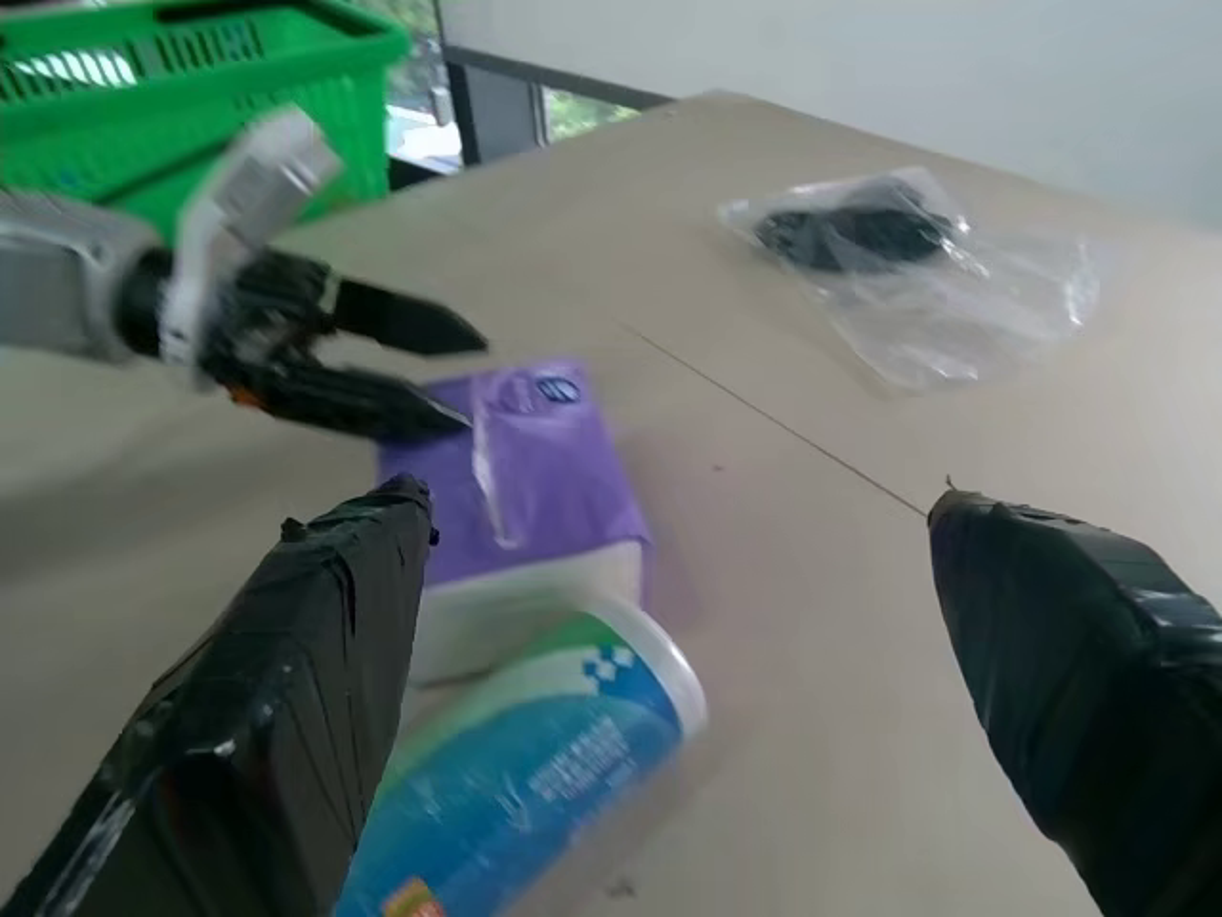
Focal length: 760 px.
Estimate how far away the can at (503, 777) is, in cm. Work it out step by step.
Real span ≈ 5.5 cm
Opposite edges: (443, 711), (567, 847)
Apparent span = sqrt((567 - 443)^2 + (847 - 711)^2) = 184 px
Depth = focal length * real span / apparent span = 760 * 5.5 / 184 = 22.7 cm
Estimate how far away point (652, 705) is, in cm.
24.0
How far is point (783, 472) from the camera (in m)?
0.362
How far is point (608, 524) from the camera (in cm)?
27.7
